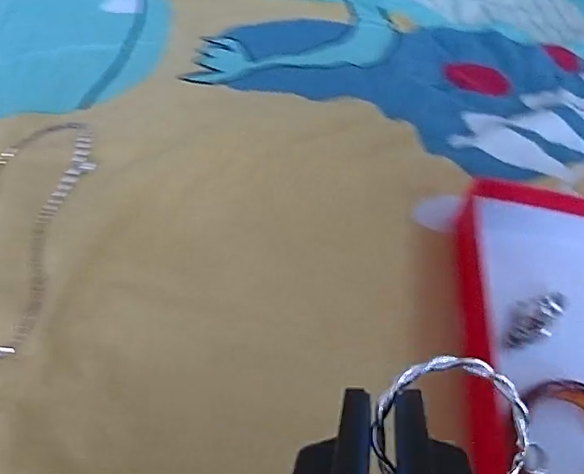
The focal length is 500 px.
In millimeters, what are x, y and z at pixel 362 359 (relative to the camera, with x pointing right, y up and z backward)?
(33, -59, -232)

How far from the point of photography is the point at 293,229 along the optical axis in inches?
10.92

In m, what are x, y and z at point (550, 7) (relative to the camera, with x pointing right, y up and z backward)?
(0.332, 0.321, -0.553)

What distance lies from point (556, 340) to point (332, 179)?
6.43 inches

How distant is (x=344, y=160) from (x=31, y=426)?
0.773 ft

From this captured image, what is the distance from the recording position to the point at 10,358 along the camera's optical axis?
21.9 cm

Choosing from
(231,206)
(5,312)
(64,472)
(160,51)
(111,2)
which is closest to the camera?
(64,472)

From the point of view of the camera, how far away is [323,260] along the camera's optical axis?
0.872 ft

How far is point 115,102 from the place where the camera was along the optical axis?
1.118 feet

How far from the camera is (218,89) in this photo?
0.354 meters

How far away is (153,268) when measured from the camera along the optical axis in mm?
257

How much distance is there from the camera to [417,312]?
0.817ft

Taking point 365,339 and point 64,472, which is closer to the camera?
point 64,472

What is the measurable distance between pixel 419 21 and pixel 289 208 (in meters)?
0.295

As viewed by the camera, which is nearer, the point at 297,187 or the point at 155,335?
the point at 155,335

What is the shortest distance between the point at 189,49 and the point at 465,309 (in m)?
0.301

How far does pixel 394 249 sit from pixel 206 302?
0.350 ft

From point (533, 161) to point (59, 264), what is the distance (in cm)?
31.9

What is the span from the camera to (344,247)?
0.893 feet

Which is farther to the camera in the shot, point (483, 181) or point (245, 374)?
point (483, 181)

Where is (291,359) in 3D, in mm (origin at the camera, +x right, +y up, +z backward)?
(-1, -58, -231)

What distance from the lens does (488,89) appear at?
0.393 meters

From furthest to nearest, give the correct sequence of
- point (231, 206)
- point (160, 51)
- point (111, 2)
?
point (111, 2), point (160, 51), point (231, 206)
